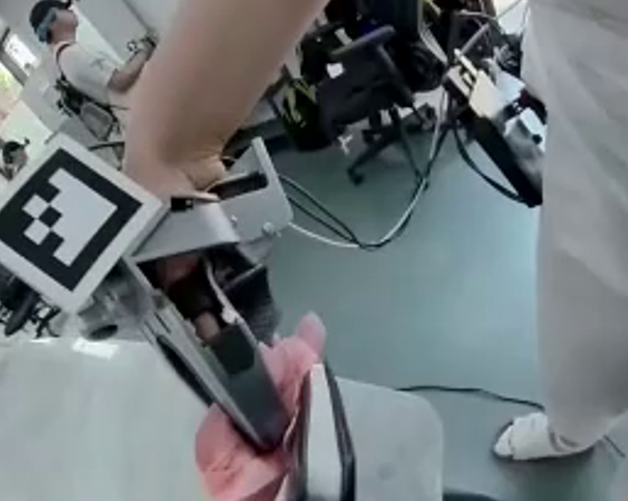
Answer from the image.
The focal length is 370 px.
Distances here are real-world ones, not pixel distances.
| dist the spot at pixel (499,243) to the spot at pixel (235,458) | 1.423 meters |
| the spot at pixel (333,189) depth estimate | 2.143 meters |
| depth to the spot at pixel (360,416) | 0.301 meters |
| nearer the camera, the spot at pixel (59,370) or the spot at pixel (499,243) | the spot at pixel (59,370) |
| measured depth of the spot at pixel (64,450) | 0.466 meters |
